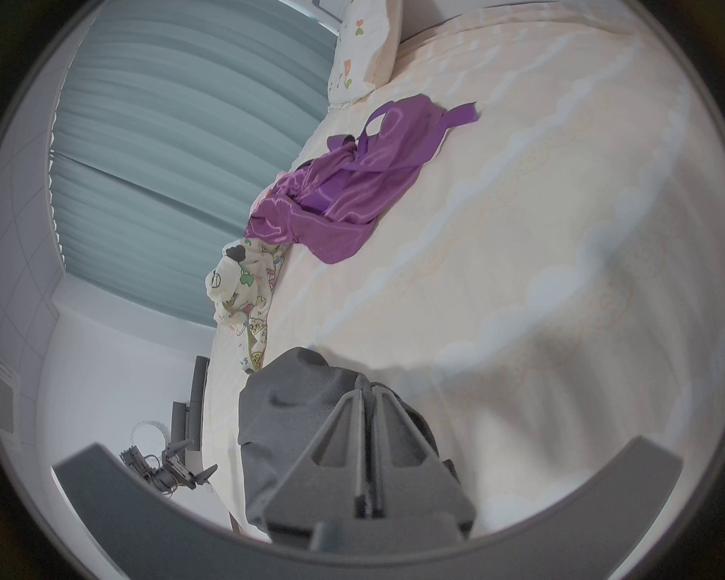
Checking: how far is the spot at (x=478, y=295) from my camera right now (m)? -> 0.088 m
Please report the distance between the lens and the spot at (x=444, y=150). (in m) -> 0.133 m
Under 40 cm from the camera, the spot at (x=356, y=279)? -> Yes
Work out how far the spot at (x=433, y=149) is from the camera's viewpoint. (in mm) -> 139 mm
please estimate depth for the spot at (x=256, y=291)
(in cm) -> 34.1 cm
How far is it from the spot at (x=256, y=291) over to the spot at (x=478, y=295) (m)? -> 0.360 m
